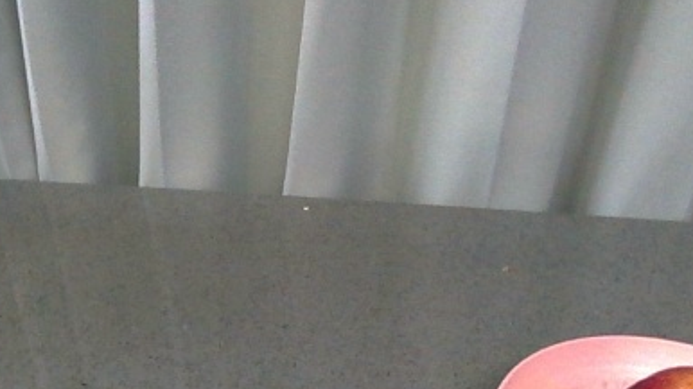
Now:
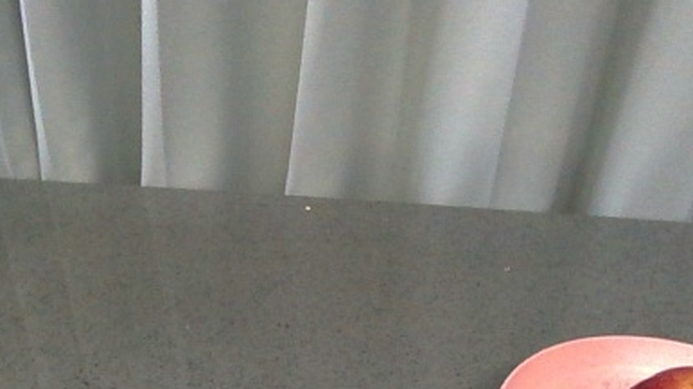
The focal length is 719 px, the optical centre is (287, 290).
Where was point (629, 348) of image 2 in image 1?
[626, 348]
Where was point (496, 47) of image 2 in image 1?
[493, 47]
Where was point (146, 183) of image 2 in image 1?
[144, 184]
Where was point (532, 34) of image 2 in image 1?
[529, 34]
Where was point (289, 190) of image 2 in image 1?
[287, 191]
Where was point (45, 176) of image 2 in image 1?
[43, 177]
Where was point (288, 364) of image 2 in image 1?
[285, 365]
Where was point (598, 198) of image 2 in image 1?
[596, 197]
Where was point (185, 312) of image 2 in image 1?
[183, 313]
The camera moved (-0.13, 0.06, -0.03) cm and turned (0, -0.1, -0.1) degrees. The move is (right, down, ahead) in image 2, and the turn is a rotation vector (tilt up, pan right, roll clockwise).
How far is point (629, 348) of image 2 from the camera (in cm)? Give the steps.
Match in image 1: (626, 348)
Lens distortion: small
Without the rotation = (626, 348) rotated by (0, 0.1, 0.1) degrees = (627, 349)
Parallax in x = 627 − 629 = -2 px, too small to triangulate
Depth ≈ 48.7 cm
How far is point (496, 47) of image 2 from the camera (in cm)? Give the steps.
Match in image 1: (493, 47)
Lens distortion: small
Without the rotation = (493, 47) rotated by (0, 0.1, 0.1) degrees = (495, 47)
Parallax in x = 495 − 496 = -1 px, too small to triangulate
Depth ≈ 63.0 cm
